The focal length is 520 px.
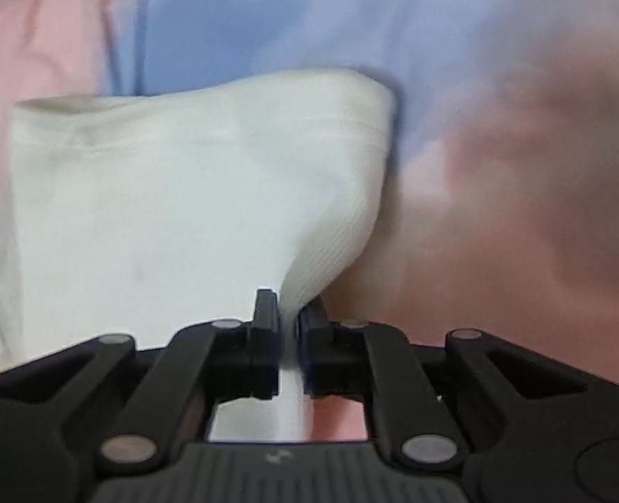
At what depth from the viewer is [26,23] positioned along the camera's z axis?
1.071 ft

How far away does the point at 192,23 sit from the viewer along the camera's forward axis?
0.738ft

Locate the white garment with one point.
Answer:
(190, 194)

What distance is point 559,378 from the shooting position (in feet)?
0.235

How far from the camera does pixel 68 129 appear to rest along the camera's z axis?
0.656 ft

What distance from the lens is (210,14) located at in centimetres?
21.7

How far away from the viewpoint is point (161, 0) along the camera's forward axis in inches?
9.53
